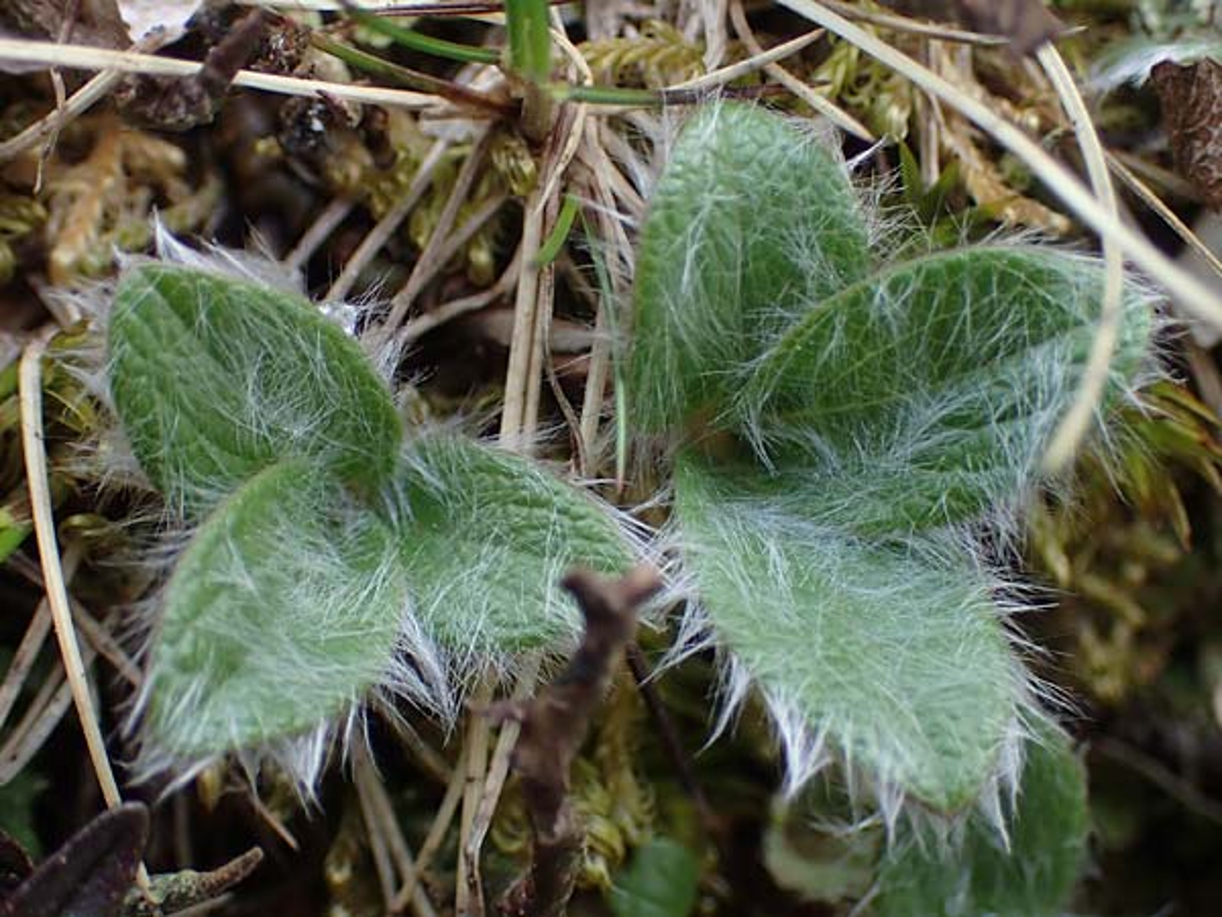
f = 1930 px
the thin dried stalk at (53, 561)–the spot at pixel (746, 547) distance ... 1.3 inches
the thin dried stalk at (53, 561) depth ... 3.7 inches
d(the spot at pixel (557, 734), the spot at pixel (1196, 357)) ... 1.9 inches
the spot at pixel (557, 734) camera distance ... 3.1 inches
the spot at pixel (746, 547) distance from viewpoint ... 3.6 inches
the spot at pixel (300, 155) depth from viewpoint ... 4.1 inches
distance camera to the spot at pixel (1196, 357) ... 4.2 inches
